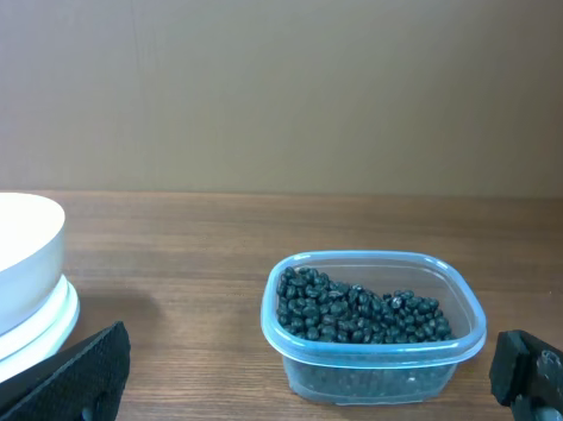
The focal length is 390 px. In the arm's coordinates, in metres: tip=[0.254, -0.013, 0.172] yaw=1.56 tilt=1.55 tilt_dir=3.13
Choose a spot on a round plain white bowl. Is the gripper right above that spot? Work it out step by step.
Round plain white bowl: pixel (2, 242)
Spot straight below the gripper: below the picture
Gap right in the picture ≈ -0.290 m
Gap up in the picture ≈ 0.234 m
Picture right, in the arm's axes = (cos(yaw), sin(yaw)) = (cos(1.56), sin(1.56)) = (0.011, 1.000)
Picture up, in the arm's axes = (-sin(yaw), cos(yaw)) = (-1.000, 0.011)
Move = gap right · picture right + gap up · picture up = -0.290 · (0.011, 1.000) + 0.234 · (-1.000, 0.011) = (-0.237, -0.287) m
Target = tip + move = (0.254, -0.013) + (-0.237, -0.287) = (0.017, -0.300) m
Distance to move = √((-0.237)² + (-0.287)²) = 0.372 m
Lined up (within 0.02 m)? 0.372 ≥ 0.02, so no
